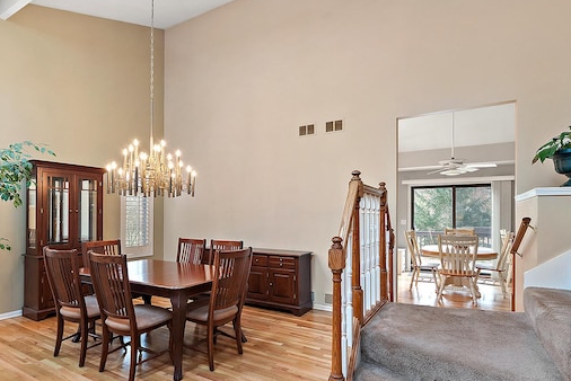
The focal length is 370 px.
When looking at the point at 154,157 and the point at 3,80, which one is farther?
the point at 3,80

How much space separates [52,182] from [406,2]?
4.88 meters

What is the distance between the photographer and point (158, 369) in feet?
9.95

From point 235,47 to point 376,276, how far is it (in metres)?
4.44

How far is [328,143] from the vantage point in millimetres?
5025

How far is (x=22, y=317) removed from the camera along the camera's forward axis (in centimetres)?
446

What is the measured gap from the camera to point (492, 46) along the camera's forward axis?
13.5 feet

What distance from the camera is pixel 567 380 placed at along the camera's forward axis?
5.44 ft

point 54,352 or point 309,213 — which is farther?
point 309,213

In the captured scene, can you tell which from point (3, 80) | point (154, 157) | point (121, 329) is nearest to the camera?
point (121, 329)

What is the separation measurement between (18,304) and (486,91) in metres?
6.15

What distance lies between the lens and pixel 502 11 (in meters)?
4.09

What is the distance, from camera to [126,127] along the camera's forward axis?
232 inches

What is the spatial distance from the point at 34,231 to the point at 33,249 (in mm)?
230

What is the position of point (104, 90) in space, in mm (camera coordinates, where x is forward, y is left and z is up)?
(5609, 2790, 1531)

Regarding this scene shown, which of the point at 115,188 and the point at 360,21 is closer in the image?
the point at 115,188

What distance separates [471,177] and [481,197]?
63cm

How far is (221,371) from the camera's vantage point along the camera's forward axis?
3026 millimetres

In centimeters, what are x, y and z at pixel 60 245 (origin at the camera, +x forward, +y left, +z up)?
(458, 291, -71)

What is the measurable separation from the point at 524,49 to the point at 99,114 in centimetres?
545

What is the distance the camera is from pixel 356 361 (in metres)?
2.14

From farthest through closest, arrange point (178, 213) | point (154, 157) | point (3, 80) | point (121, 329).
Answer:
point (178, 213)
point (3, 80)
point (154, 157)
point (121, 329)

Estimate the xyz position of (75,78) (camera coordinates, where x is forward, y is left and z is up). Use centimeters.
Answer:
(525, 304, 162)
